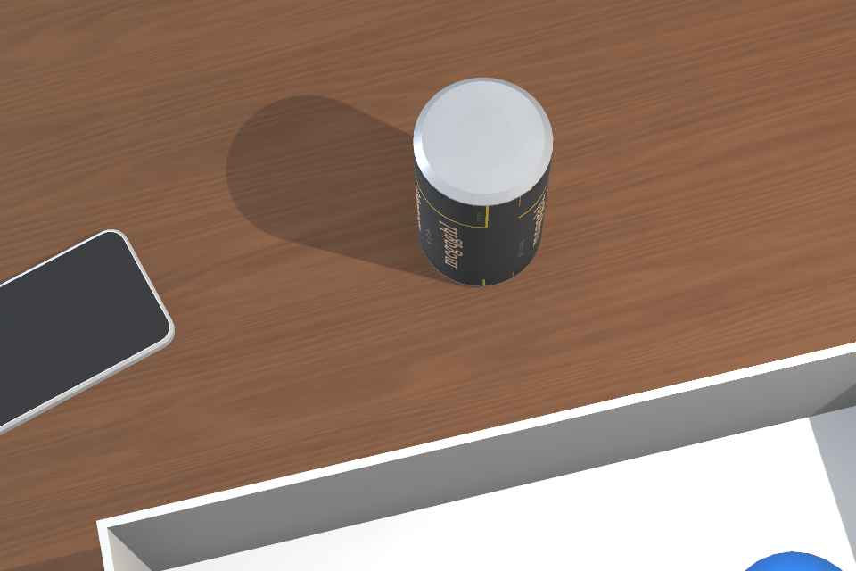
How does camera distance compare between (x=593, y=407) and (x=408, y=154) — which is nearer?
(x=593, y=407)

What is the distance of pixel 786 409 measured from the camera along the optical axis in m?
0.818

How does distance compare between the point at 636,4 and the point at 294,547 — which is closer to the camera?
the point at 294,547

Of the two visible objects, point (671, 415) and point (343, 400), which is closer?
point (671, 415)

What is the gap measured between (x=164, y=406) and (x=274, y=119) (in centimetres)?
17.2

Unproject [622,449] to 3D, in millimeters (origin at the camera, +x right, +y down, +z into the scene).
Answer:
(96, 81, 814)

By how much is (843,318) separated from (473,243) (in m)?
0.207

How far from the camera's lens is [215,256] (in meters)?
0.886

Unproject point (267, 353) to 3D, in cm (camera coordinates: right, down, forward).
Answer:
(-8.5, 3.6, 86.7)

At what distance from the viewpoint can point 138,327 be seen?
86.4cm

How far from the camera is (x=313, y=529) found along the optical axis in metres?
0.820

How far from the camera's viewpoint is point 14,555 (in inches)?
32.82

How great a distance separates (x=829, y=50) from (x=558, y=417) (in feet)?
1.039

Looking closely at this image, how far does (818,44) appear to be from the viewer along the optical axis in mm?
921

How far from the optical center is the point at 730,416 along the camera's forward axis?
31.56 inches

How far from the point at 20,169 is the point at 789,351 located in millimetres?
426

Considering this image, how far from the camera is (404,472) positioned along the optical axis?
2.463ft
